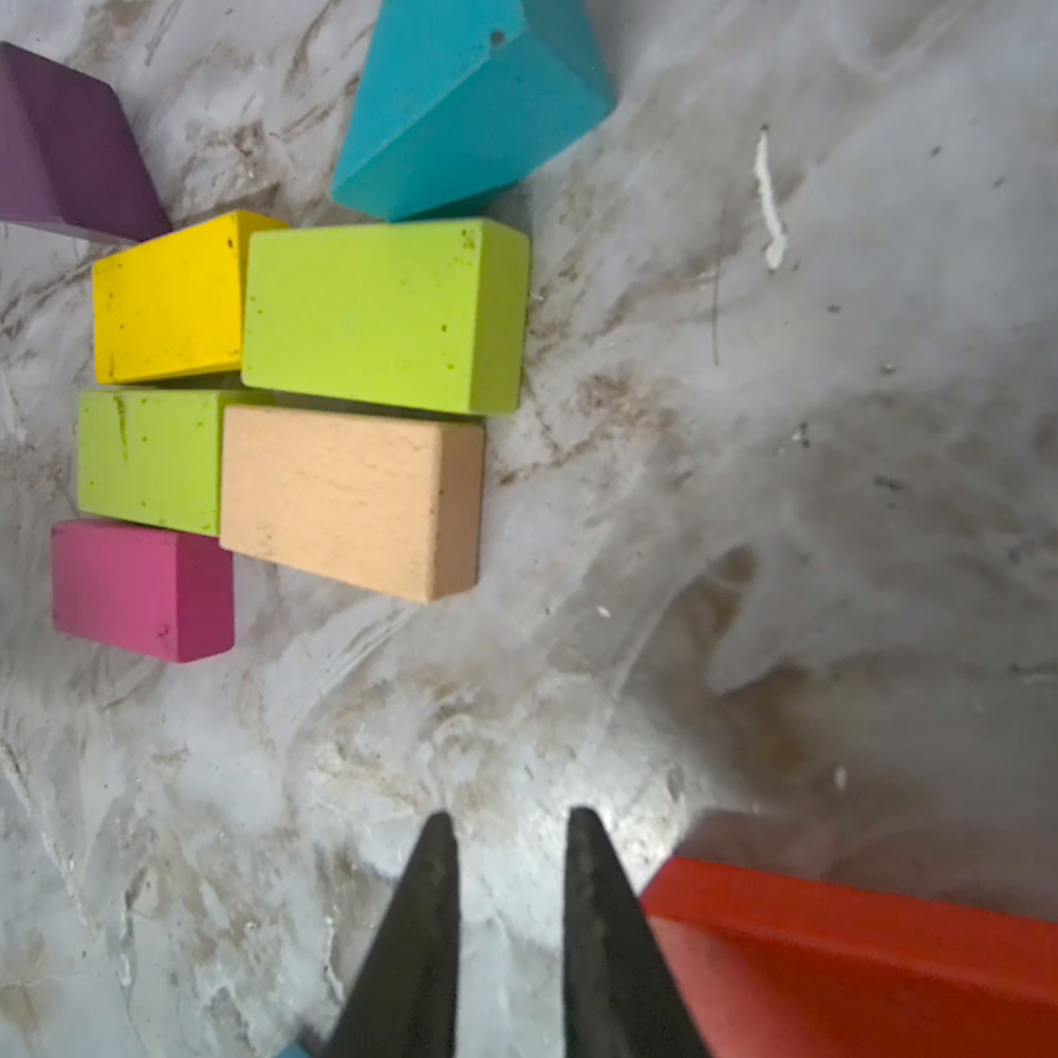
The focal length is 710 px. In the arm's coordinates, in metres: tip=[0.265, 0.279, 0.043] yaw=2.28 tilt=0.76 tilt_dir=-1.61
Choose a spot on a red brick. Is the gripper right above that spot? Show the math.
Red brick: pixel (920, 980)
Spot straight below the gripper: (612, 778)
Offset right in the image ~ 0.045 m
Offset up in the image ~ -0.007 m
Image right, in the arm's axes = (cos(yaw), sin(yaw)) = (cos(2.28), sin(2.28)) = (-0.651, 0.759)
Image up, in the arm's axes = (-sin(yaw), cos(yaw)) = (-0.759, -0.651)
Move = offset right * image right + offset up * image up = 0.045 * (-0.651, 0.759) + (-0.007) * (-0.759, -0.651) = (-0.024, 0.039) m
New position = tip + move = (0.265, 0.279) + (-0.024, 0.039) = (0.241, 0.318) m
Distance to move = sqrt((-0.024)**2 + 0.039**2) = 0.046 m
Lined up (within 0.02 m)? 0.046 >= 0.02, so no
